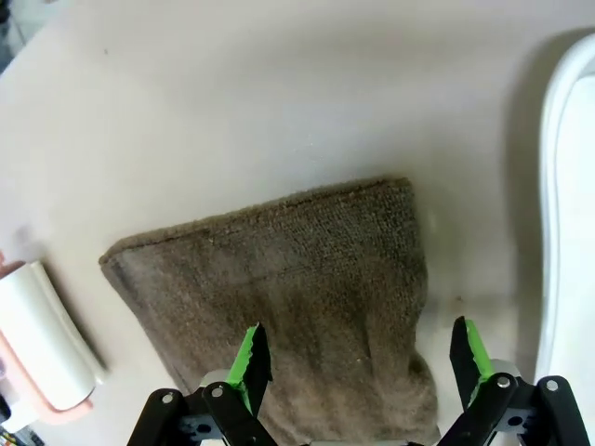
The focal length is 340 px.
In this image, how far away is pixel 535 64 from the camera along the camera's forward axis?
0.311 ft

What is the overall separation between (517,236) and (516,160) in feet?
0.107

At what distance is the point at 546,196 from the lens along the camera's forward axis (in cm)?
9.1

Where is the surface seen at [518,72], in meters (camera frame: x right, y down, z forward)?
(0.086, -0.061, 0.098)

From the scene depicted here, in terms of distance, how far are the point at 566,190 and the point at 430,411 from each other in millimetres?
128

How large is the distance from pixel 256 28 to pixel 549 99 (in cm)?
11.0

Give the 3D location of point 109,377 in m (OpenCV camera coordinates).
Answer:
(-0.149, 0.118, 0.231)

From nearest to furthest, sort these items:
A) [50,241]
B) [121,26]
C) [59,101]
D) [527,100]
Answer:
1. [527,100]
2. [121,26]
3. [59,101]
4. [50,241]

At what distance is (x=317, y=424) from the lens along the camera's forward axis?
173 millimetres

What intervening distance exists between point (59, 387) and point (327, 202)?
214mm

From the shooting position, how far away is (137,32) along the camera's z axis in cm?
12.5

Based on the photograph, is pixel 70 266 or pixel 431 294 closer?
pixel 431 294

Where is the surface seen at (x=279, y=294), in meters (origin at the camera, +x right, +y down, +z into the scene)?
(-0.006, 0.027, 0.148)

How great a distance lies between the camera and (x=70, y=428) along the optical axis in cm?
32.9

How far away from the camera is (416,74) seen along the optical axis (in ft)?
0.359

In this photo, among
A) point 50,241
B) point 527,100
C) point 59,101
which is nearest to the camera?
point 527,100

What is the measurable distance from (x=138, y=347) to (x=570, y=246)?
0.253m

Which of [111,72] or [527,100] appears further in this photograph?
[111,72]

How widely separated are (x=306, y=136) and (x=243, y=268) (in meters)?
0.062

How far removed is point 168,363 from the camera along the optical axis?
0.619ft

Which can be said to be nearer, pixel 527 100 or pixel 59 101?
pixel 527 100

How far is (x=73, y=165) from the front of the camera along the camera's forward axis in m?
0.160

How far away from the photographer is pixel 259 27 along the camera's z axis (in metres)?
0.115
